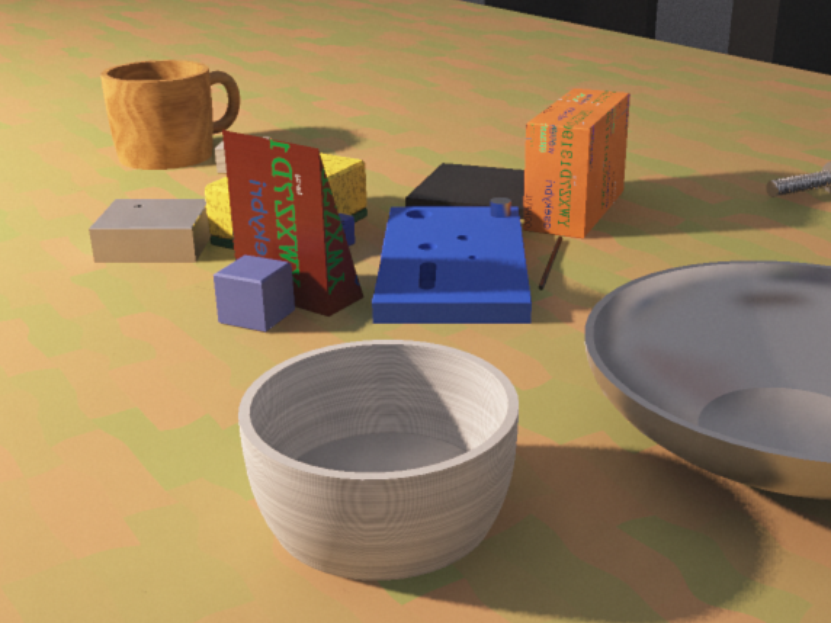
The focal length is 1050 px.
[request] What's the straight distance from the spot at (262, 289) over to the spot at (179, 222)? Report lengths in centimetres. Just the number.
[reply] 13
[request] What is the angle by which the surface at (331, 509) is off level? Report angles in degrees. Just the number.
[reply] 87
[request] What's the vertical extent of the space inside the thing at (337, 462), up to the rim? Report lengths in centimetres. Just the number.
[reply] 4
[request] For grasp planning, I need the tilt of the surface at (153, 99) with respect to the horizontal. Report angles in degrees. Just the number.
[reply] 89
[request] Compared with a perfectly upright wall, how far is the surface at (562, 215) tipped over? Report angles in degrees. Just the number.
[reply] 0
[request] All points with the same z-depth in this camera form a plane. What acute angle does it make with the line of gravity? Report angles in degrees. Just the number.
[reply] 25
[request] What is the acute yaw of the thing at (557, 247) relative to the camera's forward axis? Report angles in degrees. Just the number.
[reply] 15
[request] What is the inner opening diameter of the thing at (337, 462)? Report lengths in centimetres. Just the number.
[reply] 9
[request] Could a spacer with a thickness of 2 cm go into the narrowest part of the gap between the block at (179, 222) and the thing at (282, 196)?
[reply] Yep
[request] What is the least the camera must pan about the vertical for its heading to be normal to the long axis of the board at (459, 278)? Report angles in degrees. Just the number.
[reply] 88
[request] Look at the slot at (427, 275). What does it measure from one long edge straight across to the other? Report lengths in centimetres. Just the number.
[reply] 1
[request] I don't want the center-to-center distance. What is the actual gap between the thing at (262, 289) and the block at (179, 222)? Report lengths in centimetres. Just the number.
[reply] 7
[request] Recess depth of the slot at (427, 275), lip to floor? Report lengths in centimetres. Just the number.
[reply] 1
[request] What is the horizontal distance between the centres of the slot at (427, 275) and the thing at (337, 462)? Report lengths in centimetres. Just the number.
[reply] 20
